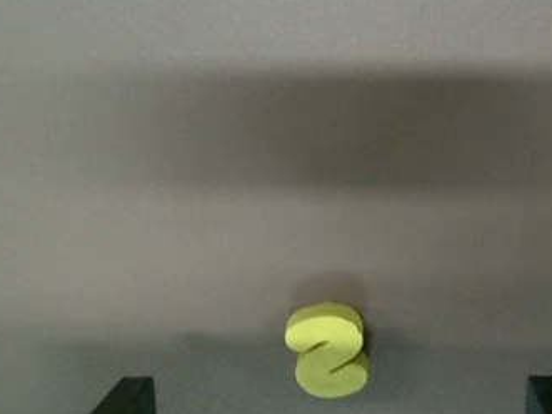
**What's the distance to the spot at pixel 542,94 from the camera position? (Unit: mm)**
Its depth is about 149mm.

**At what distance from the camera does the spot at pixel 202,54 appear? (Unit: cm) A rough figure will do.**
Looks like 16cm.

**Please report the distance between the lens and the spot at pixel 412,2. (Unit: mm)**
About 147mm from the camera.

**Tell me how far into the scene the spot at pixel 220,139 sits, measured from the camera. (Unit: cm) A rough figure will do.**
17cm.

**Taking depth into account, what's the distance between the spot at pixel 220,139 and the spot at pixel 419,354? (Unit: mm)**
approx 79mm

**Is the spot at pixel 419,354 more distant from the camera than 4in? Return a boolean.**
True

